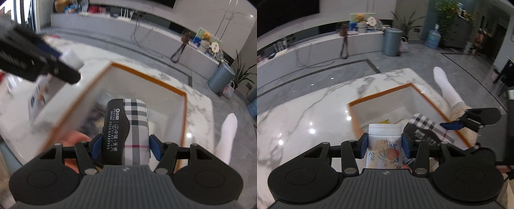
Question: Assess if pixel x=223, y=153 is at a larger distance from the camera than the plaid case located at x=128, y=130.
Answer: Yes

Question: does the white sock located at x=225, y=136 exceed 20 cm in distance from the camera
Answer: Yes

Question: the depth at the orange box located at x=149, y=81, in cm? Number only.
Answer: 30.4

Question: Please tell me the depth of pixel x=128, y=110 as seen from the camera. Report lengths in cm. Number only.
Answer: 15.4

